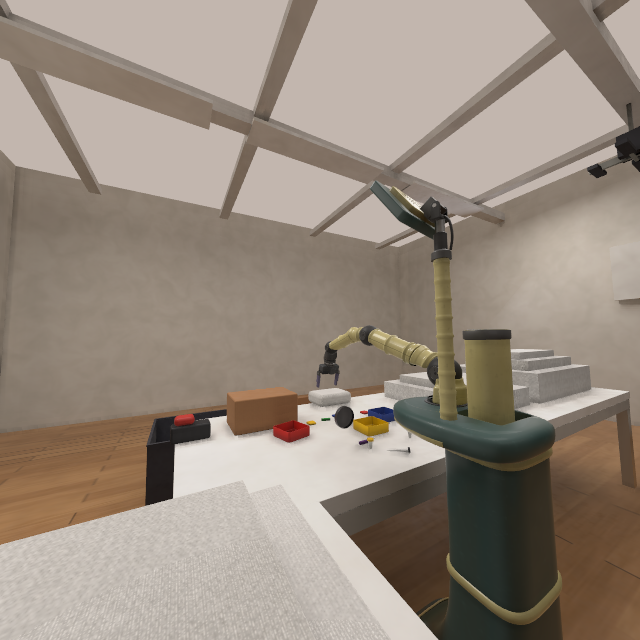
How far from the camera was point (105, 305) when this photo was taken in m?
4.39

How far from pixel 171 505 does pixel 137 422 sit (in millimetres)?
4847

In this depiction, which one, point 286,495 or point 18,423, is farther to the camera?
point 18,423

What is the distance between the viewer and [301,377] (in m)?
6.01

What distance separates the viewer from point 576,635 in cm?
112.7

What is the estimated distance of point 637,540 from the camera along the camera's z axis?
1641 mm

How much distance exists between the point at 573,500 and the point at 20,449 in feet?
18.86

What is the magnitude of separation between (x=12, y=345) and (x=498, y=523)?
5927 millimetres

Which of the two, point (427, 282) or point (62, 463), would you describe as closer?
point (62, 463)

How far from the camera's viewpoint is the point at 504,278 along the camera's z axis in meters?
5.23

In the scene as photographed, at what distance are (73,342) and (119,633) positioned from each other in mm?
5493

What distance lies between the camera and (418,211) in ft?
2.57

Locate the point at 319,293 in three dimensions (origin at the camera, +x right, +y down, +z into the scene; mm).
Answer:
(-12, -653, 6390)

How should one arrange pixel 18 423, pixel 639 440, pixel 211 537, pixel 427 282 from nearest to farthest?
pixel 211 537 < pixel 639 440 < pixel 18 423 < pixel 427 282

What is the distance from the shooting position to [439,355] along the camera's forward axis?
0.76 m

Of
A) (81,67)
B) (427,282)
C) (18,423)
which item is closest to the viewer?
(81,67)

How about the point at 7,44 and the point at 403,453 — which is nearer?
the point at 403,453

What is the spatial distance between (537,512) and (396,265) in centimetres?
754.3

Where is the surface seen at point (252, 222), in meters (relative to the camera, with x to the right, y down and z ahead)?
(-1.484, -2.143, 5.701)

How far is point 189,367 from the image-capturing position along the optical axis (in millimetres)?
4926

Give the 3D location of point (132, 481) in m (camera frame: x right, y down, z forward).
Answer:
(-1.738, 1.497, 2.404)

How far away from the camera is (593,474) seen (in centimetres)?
242.2

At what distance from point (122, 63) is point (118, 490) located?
3737 mm
